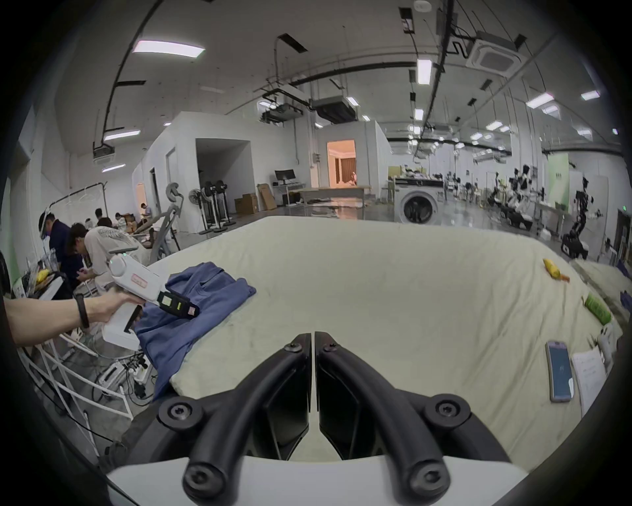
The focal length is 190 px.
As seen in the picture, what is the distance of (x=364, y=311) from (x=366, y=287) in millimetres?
94

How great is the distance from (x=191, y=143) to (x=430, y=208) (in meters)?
5.124

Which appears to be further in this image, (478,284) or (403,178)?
(403,178)

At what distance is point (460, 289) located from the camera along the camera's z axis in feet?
1.277

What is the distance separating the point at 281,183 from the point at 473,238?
20.397 ft

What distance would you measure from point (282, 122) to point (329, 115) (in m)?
1.975

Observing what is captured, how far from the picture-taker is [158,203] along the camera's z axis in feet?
16.027

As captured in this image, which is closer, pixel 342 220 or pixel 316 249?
pixel 316 249

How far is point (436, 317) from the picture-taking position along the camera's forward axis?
323mm

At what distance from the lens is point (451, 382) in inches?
7.46

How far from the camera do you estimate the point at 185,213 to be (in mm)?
3771

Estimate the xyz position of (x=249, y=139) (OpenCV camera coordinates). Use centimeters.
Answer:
(-209.9, -356.7, 490.4)

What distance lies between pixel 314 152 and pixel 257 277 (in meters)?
7.316

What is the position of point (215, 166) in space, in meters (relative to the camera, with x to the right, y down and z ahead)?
(-3.721, -3.187, 5.769)

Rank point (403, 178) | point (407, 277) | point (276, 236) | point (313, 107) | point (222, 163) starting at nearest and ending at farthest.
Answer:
point (407, 277) < point (276, 236) < point (403, 178) < point (313, 107) < point (222, 163)

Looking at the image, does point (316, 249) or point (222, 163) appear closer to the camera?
point (316, 249)

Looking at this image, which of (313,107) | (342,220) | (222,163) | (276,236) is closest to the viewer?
(276,236)

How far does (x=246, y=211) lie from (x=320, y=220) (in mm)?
5206

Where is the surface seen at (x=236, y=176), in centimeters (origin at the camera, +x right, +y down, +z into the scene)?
(-268.2, -259.3, 559.4)

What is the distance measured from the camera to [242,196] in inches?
226.87

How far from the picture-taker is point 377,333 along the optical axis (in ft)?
1.043

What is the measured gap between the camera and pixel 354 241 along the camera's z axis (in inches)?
30.49

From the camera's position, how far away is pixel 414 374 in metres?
0.223
